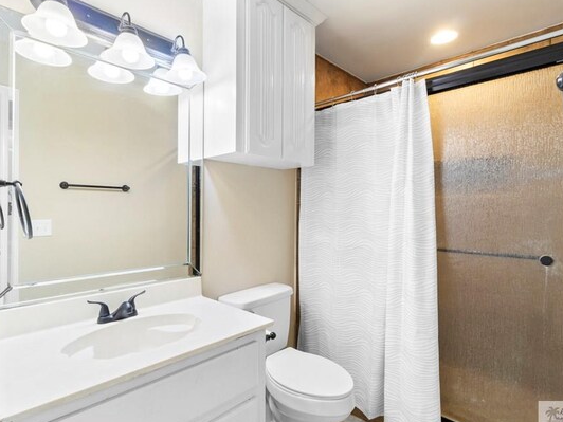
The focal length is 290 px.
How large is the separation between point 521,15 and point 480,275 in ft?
5.05

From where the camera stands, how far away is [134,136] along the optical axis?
1.32 m

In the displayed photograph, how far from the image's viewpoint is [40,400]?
0.64 meters

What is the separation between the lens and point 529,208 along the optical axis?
1379mm

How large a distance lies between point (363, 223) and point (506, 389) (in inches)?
41.7

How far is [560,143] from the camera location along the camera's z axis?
4.29ft

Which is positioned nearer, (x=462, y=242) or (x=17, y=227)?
(x=17, y=227)

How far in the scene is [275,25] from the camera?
1.49 m

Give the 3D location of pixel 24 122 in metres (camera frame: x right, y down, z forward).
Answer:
(-0.92, -0.32, 1.04)

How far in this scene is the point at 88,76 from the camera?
1171 millimetres

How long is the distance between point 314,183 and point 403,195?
23.3 inches

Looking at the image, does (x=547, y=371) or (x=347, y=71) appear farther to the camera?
(x=347, y=71)

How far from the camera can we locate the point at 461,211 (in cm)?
156

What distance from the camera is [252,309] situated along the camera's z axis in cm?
152

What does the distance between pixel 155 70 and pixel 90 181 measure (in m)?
0.59

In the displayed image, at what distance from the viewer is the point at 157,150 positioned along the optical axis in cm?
139

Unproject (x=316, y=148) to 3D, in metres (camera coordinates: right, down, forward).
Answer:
(0.23, -0.41, 1.93)

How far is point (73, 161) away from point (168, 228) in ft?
1.56

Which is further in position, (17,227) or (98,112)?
(98,112)

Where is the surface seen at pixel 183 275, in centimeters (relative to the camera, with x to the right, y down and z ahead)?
(-48, 32, 144)

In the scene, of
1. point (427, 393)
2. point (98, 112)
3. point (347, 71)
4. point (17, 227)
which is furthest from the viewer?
point (347, 71)

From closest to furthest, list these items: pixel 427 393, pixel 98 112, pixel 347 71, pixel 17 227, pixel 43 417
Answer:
pixel 43 417
pixel 17 227
pixel 98 112
pixel 427 393
pixel 347 71

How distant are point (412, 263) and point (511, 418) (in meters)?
0.89
